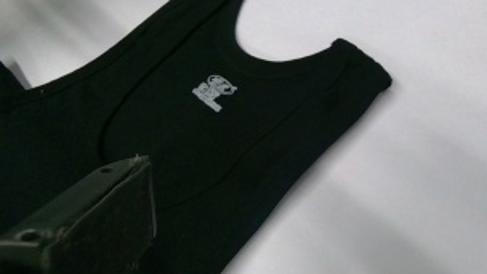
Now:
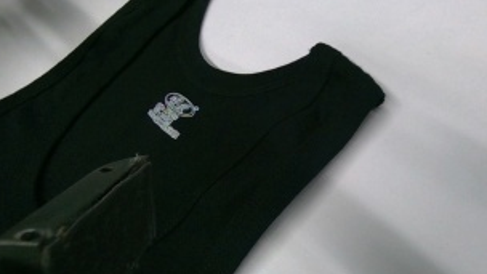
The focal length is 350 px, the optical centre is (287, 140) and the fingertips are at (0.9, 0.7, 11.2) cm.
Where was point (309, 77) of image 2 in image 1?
[331, 65]
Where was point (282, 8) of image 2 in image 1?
[307, 9]
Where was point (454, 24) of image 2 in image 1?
[447, 27]
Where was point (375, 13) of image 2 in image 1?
[384, 16]
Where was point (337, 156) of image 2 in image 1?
[349, 129]
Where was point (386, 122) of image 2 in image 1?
[392, 102]
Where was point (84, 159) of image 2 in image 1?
[138, 127]
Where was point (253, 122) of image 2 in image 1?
[284, 99]
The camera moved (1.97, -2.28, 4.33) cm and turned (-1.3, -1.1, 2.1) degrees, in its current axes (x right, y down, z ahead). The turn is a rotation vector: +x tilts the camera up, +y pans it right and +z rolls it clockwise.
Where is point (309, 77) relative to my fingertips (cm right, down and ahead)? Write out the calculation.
Same point in image 1: (331, 65)
Lens distortion: small
Without the rotation = (331, 65) rotated by (1.3, 1.1, -2.1) degrees = (335, 55)
Shift in x = 335 - 309 = 26 px
Pixels from centre = 335 - 287 = 48 px
Depth = (focal length * move right - pixels from centre * move ahead) / shift = (350 * 1.97 - 48 * 4.33) / 26 = (689.5 - 207.84) / 26 = 481.66 / 26 = 18.5 cm
Right of the camera = (x - centre x) * depth / focal length = (309 - 287) * 18.5 / 350 = 1.2 cm
Down from the camera = (y - centre y) * depth / focal length = (77 - 140) * 18.5 / 350 = -3.3 cm
From the fingertips = (right, down, depth) - fingertips = (1.2, -3.3, 18.5) - (0.9, 0.7, 11.2) = (0.3, -4.0, 7.3) cm
Between the fingers? no
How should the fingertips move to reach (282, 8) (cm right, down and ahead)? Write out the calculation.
Same point in image 1: (307, 9)
Lens distortion: small
Without the rotation = (307, 9) rotated by (1.3, 1.1, -2.1) degrees = (309, -1)
Shift in x = 309 - 282 = 27 px
Pixels from centre = 309 - 287 = 22 px
Depth = (focal length * move right - pixels from centre * move ahead) / shift = (350 * 1.97 - 22 * 4.33) / 27 = (689.5 - 95.26) / 27 = 594.24 / 27 = 22.0 cm
Right of the camera = (x - centre x) * depth / focal length = (282 - 287) * 22.0 / 350 = -0.3 cm
Down from the camera = (y - centre y) * depth / focal length = (8 - 140) * 22.0 / 350 = -8.3 cm
From the fingertips = (right, down, depth) - fingertips = (-0.3, -8.3, 22.0) - (0.9, 0.7, 11.2) = (-1.2, -9.0, 10.8) cm
Between the fingers? no
